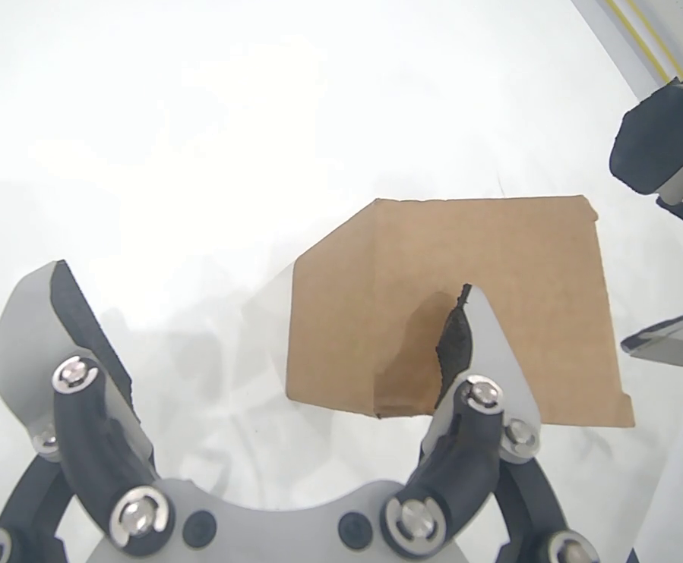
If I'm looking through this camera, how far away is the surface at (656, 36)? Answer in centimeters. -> approximately 216.7 cm
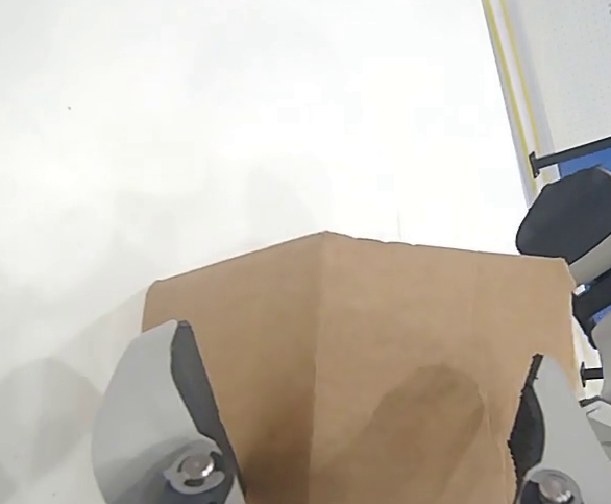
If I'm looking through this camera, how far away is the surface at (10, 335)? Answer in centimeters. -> approximately 15.4 cm
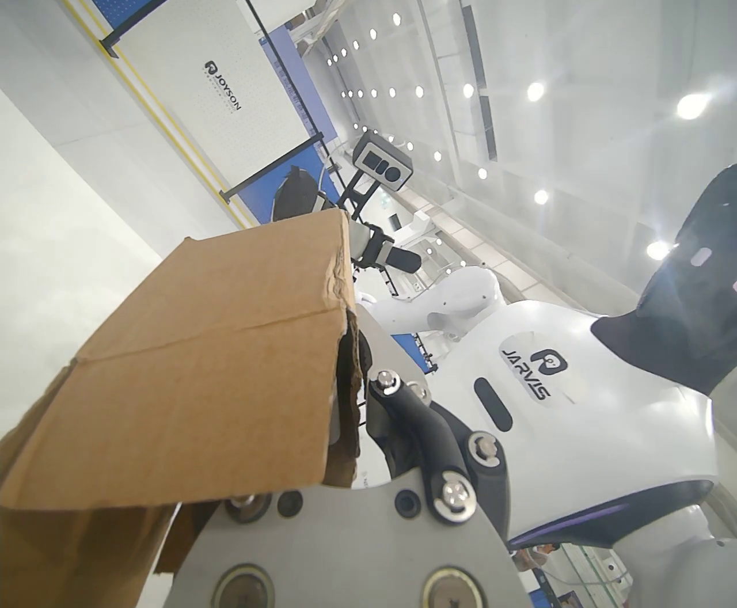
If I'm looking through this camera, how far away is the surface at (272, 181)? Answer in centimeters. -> approximately 274.2 cm
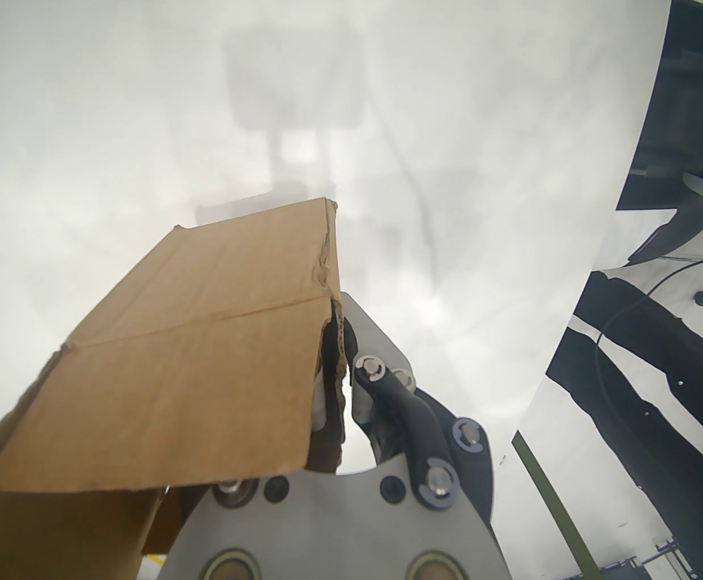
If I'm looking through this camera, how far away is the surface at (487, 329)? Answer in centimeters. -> approximately 24.2 cm
